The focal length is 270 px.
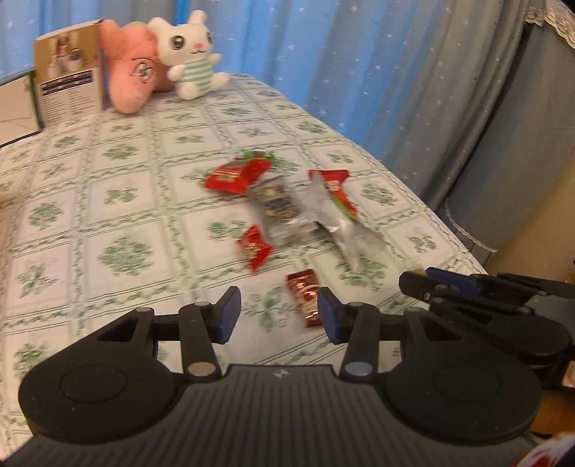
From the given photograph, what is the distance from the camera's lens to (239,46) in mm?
595

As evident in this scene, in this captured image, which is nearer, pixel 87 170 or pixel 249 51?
pixel 87 170

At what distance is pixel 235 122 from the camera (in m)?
0.407

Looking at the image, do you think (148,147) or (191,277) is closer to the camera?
(191,277)

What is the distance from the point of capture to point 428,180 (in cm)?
106.9

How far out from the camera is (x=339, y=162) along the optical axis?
378 millimetres

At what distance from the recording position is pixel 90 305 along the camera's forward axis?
6.63 inches

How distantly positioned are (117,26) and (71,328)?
499 millimetres

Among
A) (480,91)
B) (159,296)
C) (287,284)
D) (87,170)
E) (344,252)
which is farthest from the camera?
(480,91)

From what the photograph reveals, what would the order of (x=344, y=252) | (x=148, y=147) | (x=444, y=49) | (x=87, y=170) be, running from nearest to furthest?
1. (x=344, y=252)
2. (x=87, y=170)
3. (x=148, y=147)
4. (x=444, y=49)

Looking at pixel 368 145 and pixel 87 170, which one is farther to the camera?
pixel 368 145

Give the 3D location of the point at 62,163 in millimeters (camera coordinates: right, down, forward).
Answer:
(-304, -89, 273)

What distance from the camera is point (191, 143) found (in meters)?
0.341

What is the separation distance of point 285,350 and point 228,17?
2.359 feet

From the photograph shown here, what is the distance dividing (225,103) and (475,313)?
19.47 inches

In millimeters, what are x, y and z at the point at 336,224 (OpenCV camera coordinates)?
(52, -3, 249)

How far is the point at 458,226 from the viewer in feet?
3.301

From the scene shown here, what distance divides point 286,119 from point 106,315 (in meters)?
0.400

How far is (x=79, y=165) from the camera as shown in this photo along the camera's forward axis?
27.4cm

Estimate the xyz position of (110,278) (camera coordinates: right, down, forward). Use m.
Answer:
(-0.142, 0.043, 0.189)

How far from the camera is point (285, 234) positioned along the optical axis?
23.5 cm

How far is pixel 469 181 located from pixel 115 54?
1.301 m

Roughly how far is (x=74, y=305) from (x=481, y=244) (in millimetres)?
1343
